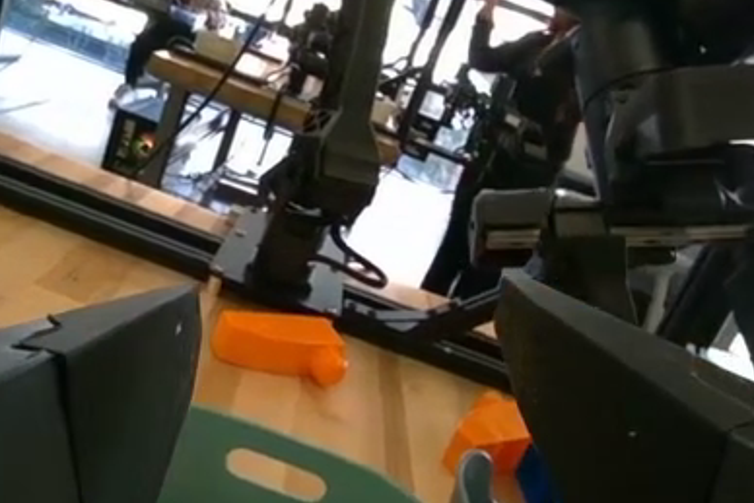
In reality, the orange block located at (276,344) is 2 inches wide.
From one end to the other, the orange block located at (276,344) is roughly 4 inches.
